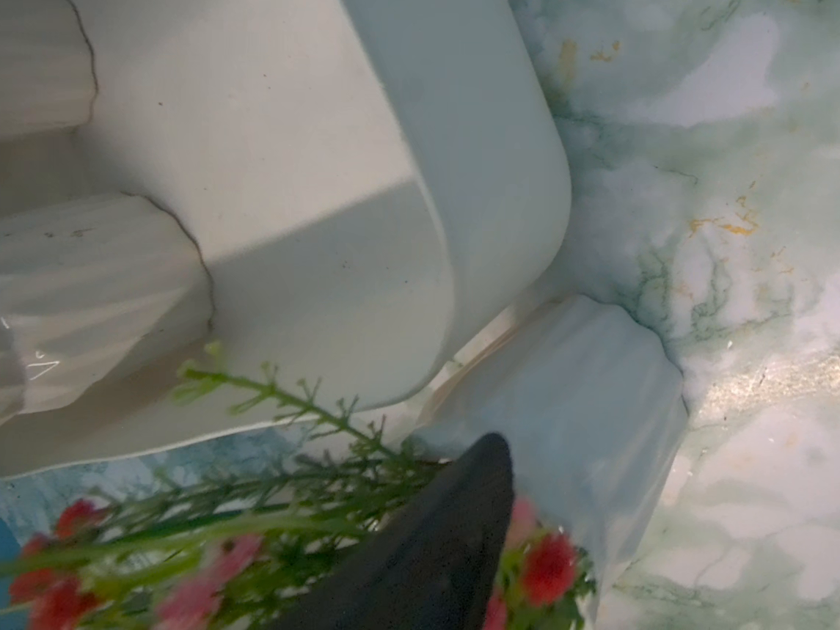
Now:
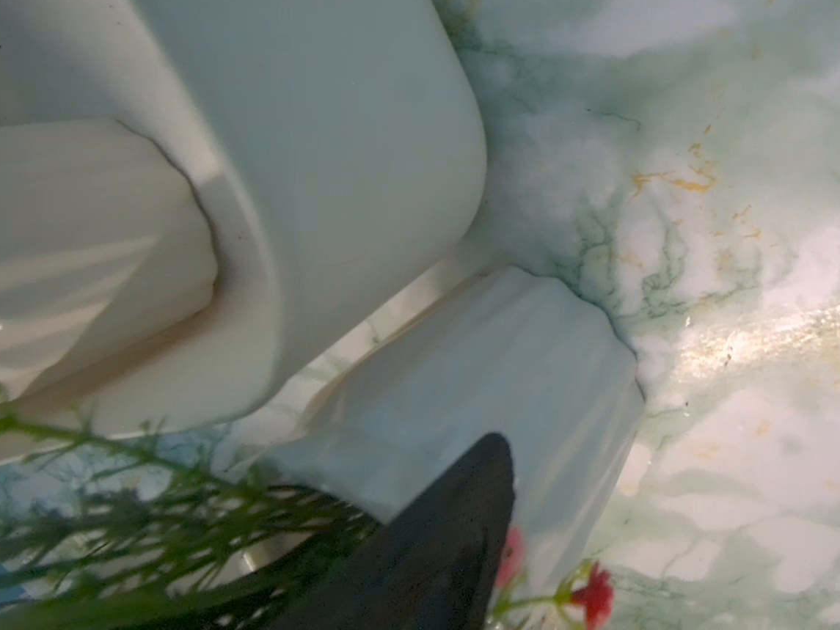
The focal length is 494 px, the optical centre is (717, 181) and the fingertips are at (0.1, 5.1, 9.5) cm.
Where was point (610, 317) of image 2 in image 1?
[663, 339]
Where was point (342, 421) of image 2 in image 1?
[466, 411]
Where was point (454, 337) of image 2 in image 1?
[543, 351]
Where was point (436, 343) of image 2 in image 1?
[530, 356]
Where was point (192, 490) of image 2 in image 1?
[360, 458]
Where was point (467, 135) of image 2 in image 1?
[561, 186]
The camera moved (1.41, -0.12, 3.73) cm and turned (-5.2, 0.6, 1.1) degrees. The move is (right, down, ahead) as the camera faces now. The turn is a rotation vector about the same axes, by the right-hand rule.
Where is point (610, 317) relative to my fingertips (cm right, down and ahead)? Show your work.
In image 1: (663, 339)
Lens distortion: small
With the camera's turn undone = (663, 339) rotated by (5.2, -0.6, -1.1) degrees = (662, 292)
Shift in x = 662 - 610 = 52 px
Pixels from centre = 662 - 717 = -55 px
Depth = (focal length * move right - pixels from centre * move ahead) / shift = (494 * 1.41 - (-55) * 3.73) / 52 = (696.54 - (-205.15)) / 52 = 901.69 / 52 = 17.3 cm
Right of the camera ~ -3.8 cm
Down from the camera ~ 4.5 cm
Offset = (right, down, depth) - fingertips = (-3.8, 4.5, 17.3) - (0.1, 5.1, 9.5) = (-3.9, -0.6, 7.8) cm
Is that point where the fingertips would close? no
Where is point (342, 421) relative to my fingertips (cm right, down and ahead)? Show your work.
In image 1: (466, 411)
Lens distortion: small
With the camera's turn undone = (466, 411) rotated by (5.2, -0.6, -1.1) degrees = (473, 364)
Shift in x = 473 - 342 = 131 px
Pixels from centre = 473 - 717 = -244 px
Depth = (focal length * move right - pixels from centre * move ahead) / shift = (494 * 1.41 - (-244) * 3.73) / 131 = (696.54 - (-910.12)) / 131 = 1606.66 / 131 = 12.3 cm
Right of the camera ~ -9.4 cm
Down from the camera ~ 5.6 cm
Offset = (right, down, depth) - fingertips = (-9.4, 5.6, 12.3) - (0.1, 5.1, 9.5) = (-9.5, 0.5, 2.8) cm
Is that point where the fingertips would close? no
